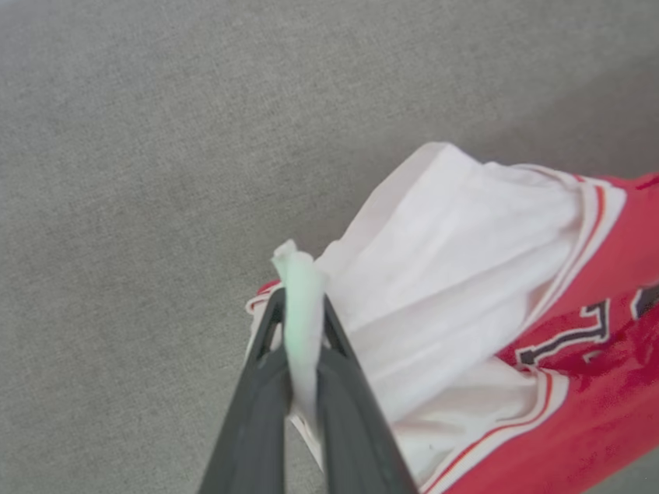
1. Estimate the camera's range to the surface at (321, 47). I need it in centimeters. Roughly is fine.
approx. 25 cm
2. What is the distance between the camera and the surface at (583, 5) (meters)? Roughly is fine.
approx. 0.27 m
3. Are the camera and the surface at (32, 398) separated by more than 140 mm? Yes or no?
yes
